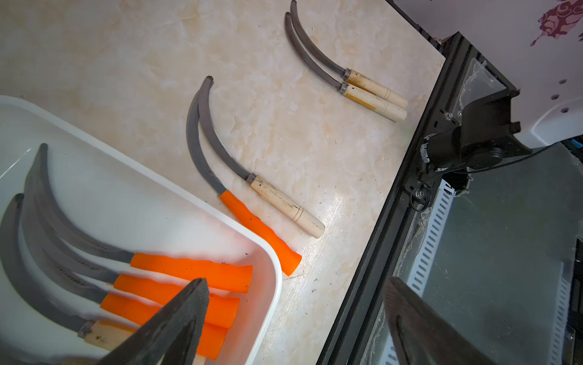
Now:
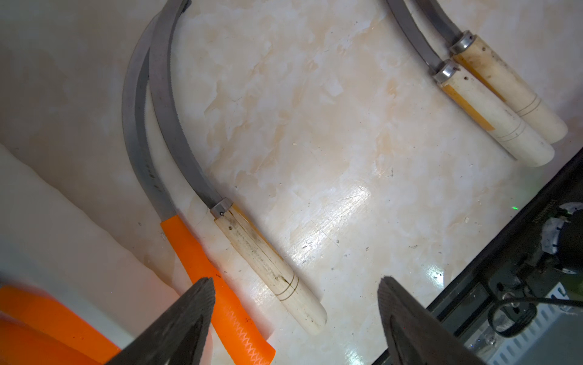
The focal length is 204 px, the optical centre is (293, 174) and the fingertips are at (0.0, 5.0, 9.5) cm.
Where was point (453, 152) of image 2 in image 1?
[362, 124]
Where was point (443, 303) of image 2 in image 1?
[387, 209]
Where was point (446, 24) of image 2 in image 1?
[337, 67]
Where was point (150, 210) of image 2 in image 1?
[212, 190]
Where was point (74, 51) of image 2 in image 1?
[158, 117]
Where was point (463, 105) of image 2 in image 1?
[357, 100]
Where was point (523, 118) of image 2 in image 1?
[386, 100]
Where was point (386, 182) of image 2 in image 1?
[334, 147]
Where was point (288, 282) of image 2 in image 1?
[298, 208]
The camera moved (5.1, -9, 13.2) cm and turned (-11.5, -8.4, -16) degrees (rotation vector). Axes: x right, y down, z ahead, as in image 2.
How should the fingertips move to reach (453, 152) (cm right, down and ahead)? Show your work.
In image 1: (362, 124)
Lens distortion: small, but non-square pixels can throw off triangulation
Depth ≈ 20.4 cm
Right of the camera = (x − centre x) × depth ÷ focal length = (453 − 293) × 20.4 ÷ 204 = 16.0 cm
Down from the camera = (y − centre y) × depth ÷ focal length = (152 − 174) × 20.4 ÷ 204 = -2.2 cm
From the fingertips = (right, down, depth) − fingertips = (16.0, -2.2, 20.4) − (0.0, 5.0, 9.5) = (16.0, -7.2, 10.9) cm
Between the fingers? no
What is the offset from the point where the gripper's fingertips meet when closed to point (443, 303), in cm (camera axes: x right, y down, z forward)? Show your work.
In image 1: (387, 209)
Lens distortion: small
Corrected for the turn = (387, 209) rotated by (11.5, 8.4, 16) degrees = (414, 199)
Parallax in y = 199 − 303 = -104 px
Pixels from centre = 199 − 174 = 25 px
Depth = (focal length × move down − pixels from centre × move ahead) ÷ parallax = (204 × (-9) − 25 × 13.2) ÷ (-104) = (-1836 − 330) ÷ (-104) = -2166 ÷ (-104) = 20.8 cm
Right of the camera ≈ 15.3 cm
Down from the camera ≈ 12.3 cm
From the fingertips = (right, down, depth) − fingertips = (15.3, 12.3, 20.8) − (0.0, 5.0, 9.5) = (15.3, 7.3, 11.3) cm
Between the fingers? no
